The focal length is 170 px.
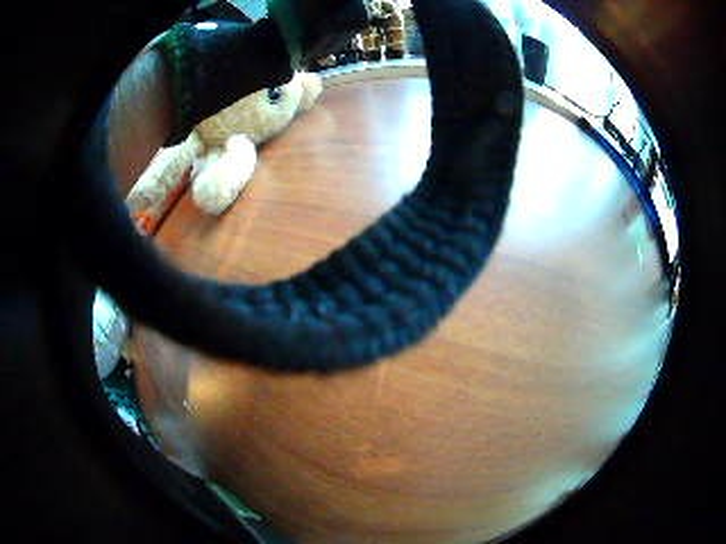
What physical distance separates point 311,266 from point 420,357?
0.119 ft

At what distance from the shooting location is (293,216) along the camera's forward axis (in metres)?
0.06

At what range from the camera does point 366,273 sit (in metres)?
0.04

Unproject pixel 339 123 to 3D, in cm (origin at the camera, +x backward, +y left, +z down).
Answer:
(-8.8, 1.9, -8.8)

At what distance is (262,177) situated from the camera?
0.07 metres

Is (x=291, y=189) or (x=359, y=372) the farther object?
(x=291, y=189)

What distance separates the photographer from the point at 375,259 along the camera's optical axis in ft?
0.14

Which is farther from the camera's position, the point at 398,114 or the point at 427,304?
the point at 398,114

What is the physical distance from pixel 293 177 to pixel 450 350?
0.08 metres

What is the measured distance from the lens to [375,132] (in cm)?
7.3

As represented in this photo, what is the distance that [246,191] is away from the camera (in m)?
0.07

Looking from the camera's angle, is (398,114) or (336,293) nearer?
(336,293)

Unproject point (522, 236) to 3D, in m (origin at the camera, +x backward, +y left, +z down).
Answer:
(-0.041, -0.047, -0.008)

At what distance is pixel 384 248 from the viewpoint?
0.04m

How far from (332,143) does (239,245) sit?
65 mm

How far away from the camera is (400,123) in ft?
0.24

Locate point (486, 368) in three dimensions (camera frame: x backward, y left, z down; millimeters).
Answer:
(-29, -26, 24)

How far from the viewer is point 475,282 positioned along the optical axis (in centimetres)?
3.8

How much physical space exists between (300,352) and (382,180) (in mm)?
58

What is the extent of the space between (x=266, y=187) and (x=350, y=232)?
52 mm
